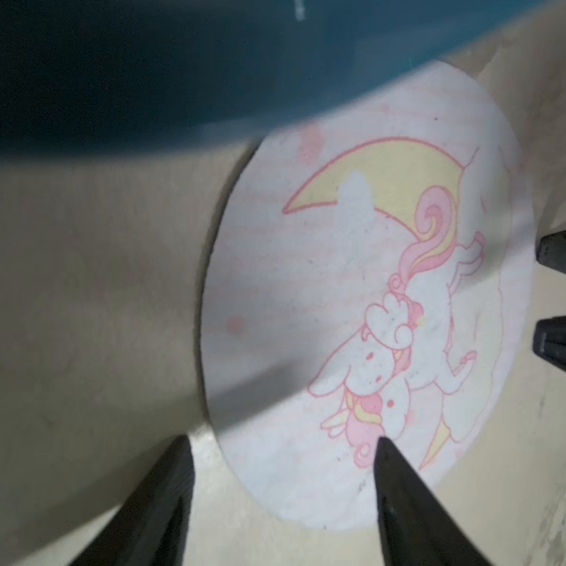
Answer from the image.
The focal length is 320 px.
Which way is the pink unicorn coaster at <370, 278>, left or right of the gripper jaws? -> right
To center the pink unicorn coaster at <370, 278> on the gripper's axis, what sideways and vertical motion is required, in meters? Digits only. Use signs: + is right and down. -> (0.027, -0.035)
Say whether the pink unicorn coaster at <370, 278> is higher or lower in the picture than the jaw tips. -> higher
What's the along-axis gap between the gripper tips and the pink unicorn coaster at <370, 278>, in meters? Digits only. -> 0.042
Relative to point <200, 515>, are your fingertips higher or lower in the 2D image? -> higher
